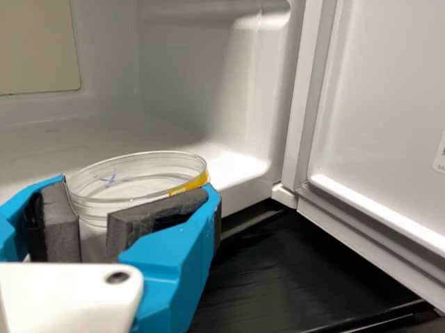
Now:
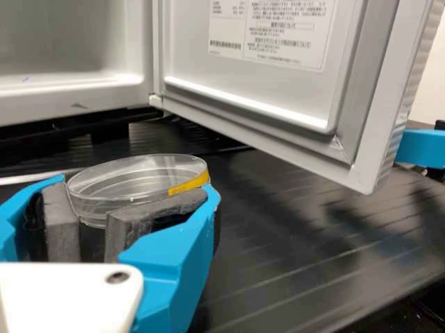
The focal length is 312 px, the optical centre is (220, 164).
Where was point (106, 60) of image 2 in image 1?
[213, 129]
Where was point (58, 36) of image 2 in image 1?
[149, 89]
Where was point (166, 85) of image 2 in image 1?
[309, 185]
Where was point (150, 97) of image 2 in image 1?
[275, 188]
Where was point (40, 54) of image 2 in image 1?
[128, 110]
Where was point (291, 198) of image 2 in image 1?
out of view
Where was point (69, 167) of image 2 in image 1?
out of view
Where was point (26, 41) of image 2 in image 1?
[112, 95]
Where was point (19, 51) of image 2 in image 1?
[103, 108]
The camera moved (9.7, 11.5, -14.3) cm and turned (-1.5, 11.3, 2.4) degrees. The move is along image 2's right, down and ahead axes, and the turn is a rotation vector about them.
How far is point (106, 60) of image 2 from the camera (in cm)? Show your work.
Match in image 1: (213, 129)
Lens distortion: small
Without the rotation = (213, 129) rotated by (1.5, -11.3, -2.4) degrees = (149, 121)
Shift in y = 121 - 60 = 61 px
Pixels from centre = 121 - 164 = -43 px
Depth = (focal length × move down - pixels from centre × move ahead) / shift = (312 × 11.5 - (-43) × (-14.3)) / 61 = (3588 - 614.9) / 61 = 2973.1 / 61 = 48.7 cm
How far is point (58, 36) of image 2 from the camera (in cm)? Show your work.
Match in image 1: (149, 89)
Lens distortion: small
Without the rotation = (149, 89) rotated by (1.5, -11.3, -2.4) degrees = (76, 79)
Shift in y = 79 - 36 = 43 px
Pixels from centre = 79 - 164 = -85 px
Depth = (focal length × move down - pixels from centre × move ahead) / shift = (312 × 11.5 - (-85) × (-14.3)) / 43 = (3588 - 1215.5) / 43 = 2372.5 / 43 = 55.2 cm
